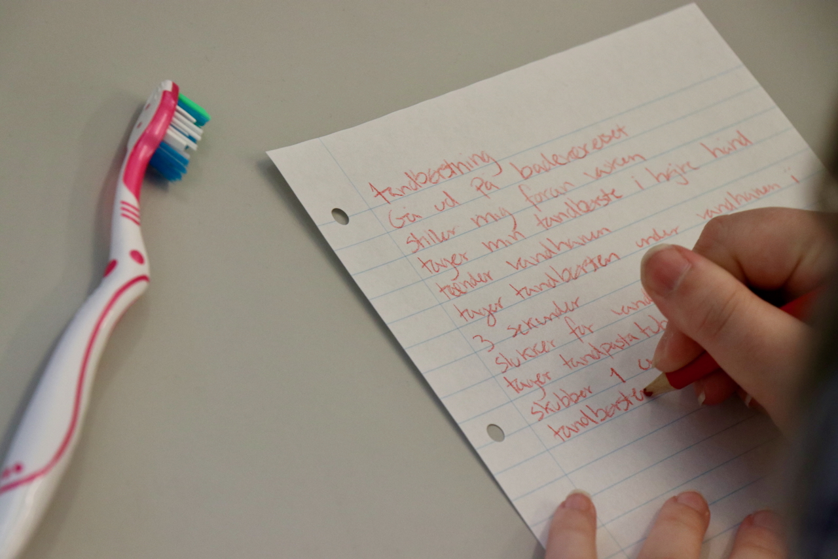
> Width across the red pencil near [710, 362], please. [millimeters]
7
